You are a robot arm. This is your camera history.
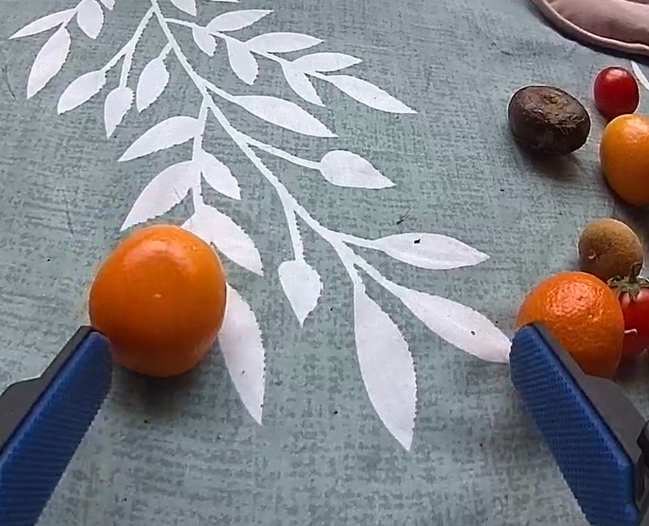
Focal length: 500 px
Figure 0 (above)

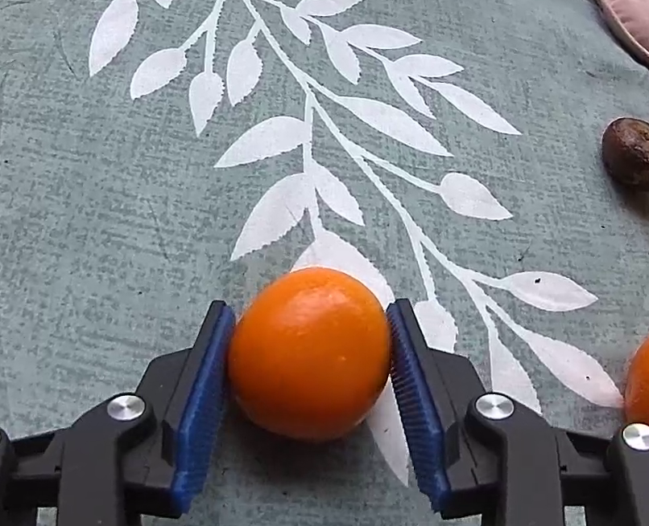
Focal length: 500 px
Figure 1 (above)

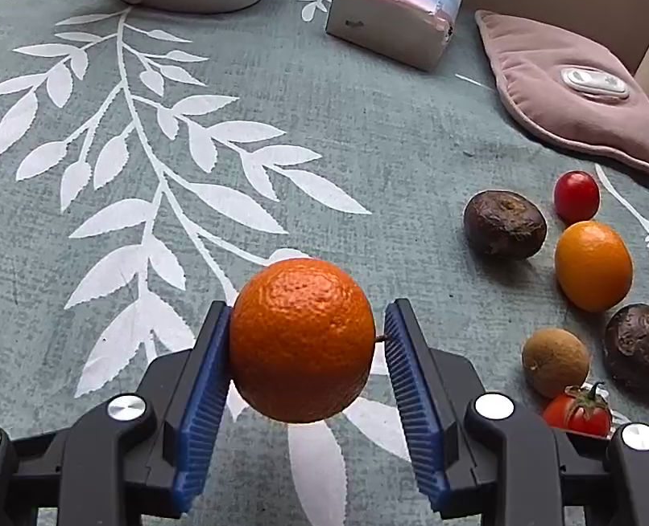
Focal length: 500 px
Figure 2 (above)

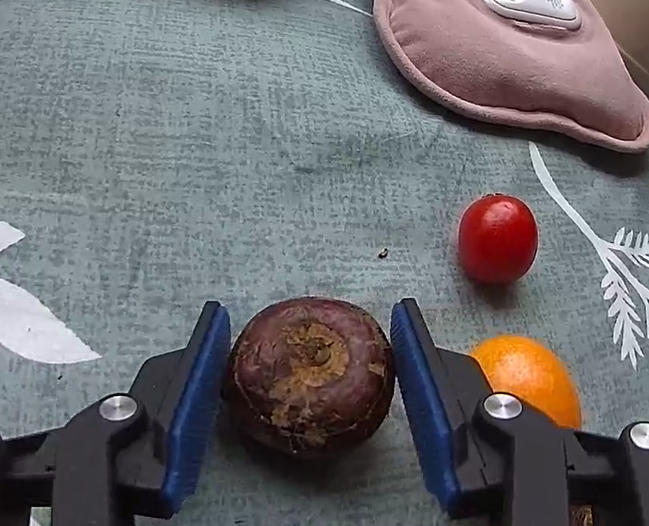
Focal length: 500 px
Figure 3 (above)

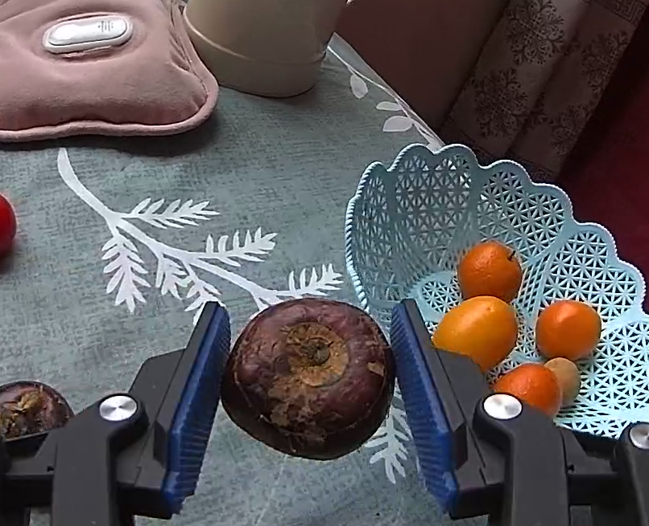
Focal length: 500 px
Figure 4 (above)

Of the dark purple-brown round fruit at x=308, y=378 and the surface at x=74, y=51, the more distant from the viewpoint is the surface at x=74, y=51.
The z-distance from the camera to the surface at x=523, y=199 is 0.317 m.
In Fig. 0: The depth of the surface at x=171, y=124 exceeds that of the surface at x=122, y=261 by 0.067 m.
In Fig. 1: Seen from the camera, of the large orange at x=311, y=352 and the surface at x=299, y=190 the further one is the surface at x=299, y=190.
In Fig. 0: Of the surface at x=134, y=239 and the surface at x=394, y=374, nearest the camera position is the surface at x=134, y=239.
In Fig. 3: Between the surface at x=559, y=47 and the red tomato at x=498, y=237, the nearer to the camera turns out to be the red tomato at x=498, y=237.
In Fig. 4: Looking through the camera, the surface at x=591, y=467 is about 0.068 m away.
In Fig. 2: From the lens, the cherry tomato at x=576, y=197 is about 0.250 m away.
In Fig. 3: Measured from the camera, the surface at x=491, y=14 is 0.217 m away.
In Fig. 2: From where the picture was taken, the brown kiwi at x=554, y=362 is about 0.165 m away.
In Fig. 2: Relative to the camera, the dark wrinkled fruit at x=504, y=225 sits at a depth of 0.210 m.
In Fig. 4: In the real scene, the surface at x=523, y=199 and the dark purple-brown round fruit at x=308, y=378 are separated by 0.263 m, point to point.
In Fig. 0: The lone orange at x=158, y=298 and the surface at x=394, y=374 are 0.072 m apart.
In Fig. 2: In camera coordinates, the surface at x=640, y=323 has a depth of 0.185 m.
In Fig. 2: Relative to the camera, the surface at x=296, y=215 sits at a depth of 0.213 m.
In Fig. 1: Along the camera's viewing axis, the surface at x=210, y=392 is 0.095 m out.
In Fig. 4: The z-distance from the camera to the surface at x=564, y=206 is 0.312 m.
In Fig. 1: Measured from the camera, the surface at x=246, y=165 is 0.157 m away.
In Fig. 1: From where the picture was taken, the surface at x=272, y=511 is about 0.110 m away.
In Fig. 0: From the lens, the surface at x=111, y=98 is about 0.193 m away.
